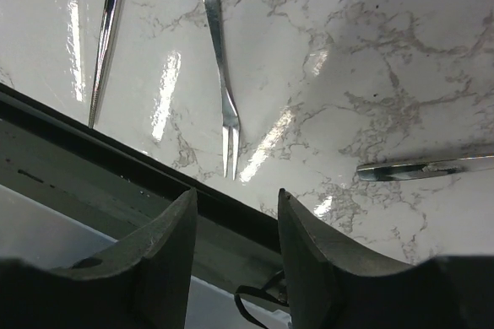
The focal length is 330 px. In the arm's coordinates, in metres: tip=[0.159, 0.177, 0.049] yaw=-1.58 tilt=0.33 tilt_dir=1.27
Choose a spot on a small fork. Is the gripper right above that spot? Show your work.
Small fork: pixel (228, 105)
Going straight down, the gripper lands at: (261, 138)
Gap right in the image ≈ -0.018 m
Gap up in the image ≈ 0.019 m
Image right, in the arm's axes = (cos(yaw), sin(yaw)) = (cos(-1.58), sin(-1.58)) = (-0.009, -1.000)
Image up, in the arm's axes = (-sin(yaw), cos(yaw)) = (1.000, -0.009)
Move = gap right * image right + gap up * image up = -0.018 * (-0.009, -1.000) + 0.019 * (1.000, -0.009) = (0.019, 0.018) m
Target = tip + move = (0.159, 0.177) + (0.019, 0.018) = (0.178, 0.195) m
Length of the move = sqrt(0.019^2 + 0.018^2) = 0.026 m
Lined up (within 0.02 m)? 0.026 >= 0.02, so no
